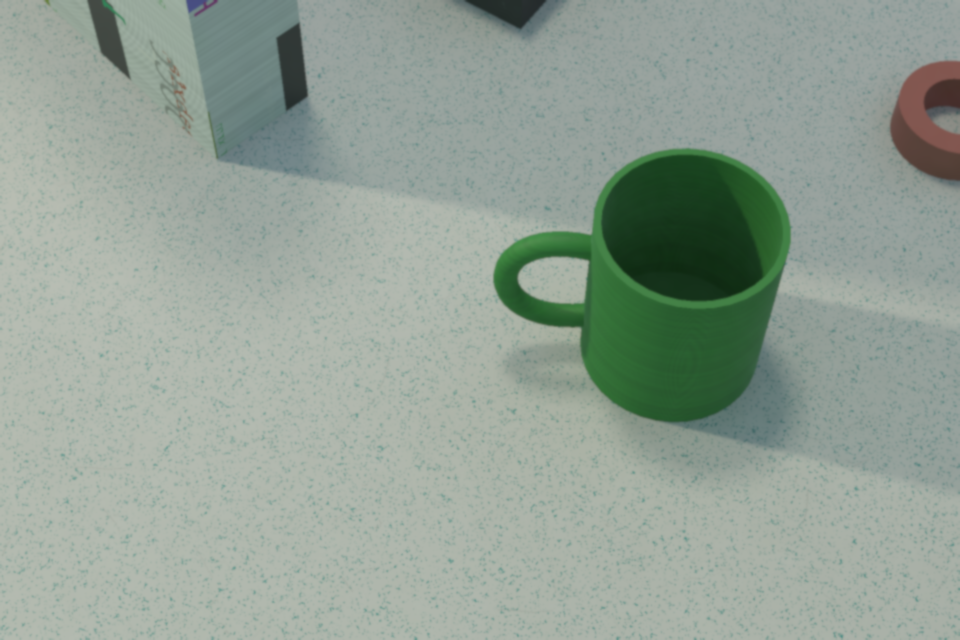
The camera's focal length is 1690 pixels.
Input: Give the depth of the mug seen at column 675, row 252 relative to the camera.
[a] 134.2 cm
[b] 70.3 cm
Output: b
Input: Judging from the image, how far is pixel column 724, row 197 from the mug seen at column 675, row 252?
[a] 2.3 cm
[b] 4.6 cm
[c] 9.4 cm
Output: b
Input: How far back from the lens is pixel column 270, row 1?
[a] 43.4 cm
[b] 26.7 cm
[c] 70.5 cm
[d] 114.5 cm
Output: c
Input: Along the viewing direction, how far away is pixel column 475, row 107?
[a] 76.8 cm
[b] 644.5 cm
[c] 156.1 cm
[d] 317.2 cm
Output: a
Input: Measure how far pixel column 817, row 94 and pixel column 270, row 1 are from each other.
[a] 13.0 cm
[b] 25.3 cm
Output: b
